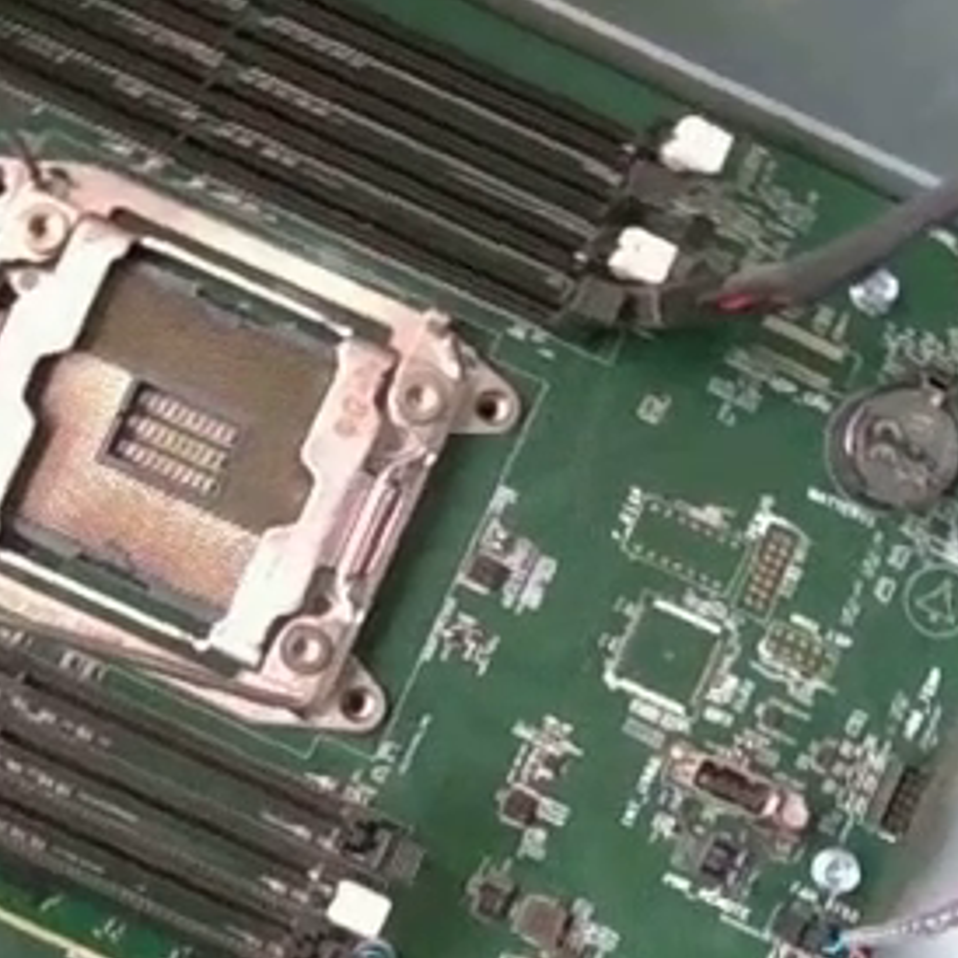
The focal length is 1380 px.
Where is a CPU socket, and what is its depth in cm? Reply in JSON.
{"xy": [166, 452], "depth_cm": 23.6}
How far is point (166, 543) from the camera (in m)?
0.235
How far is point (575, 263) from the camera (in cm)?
23.3
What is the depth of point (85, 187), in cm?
23.6
